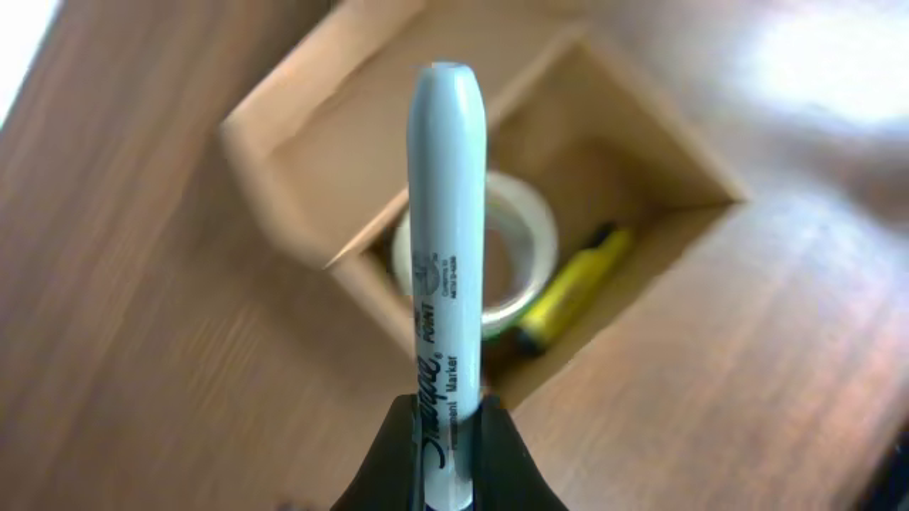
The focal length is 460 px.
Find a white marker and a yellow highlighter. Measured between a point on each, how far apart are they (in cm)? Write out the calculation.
White marker: pixel (446, 127), depth ≈ 6.8 cm
Yellow highlighter: pixel (570, 293), depth ≈ 31.5 cm
Offset across the image ≈ 9.1 cm
Depth offset = 31.5 − 6.8 = 24.7 cm
Total distance = √(offset across the image² + depth offset²) = √(9.1² + 24.7²) = 26.3 cm
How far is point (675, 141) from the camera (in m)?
0.265
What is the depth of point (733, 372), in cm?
36.0
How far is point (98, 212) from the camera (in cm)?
35.6
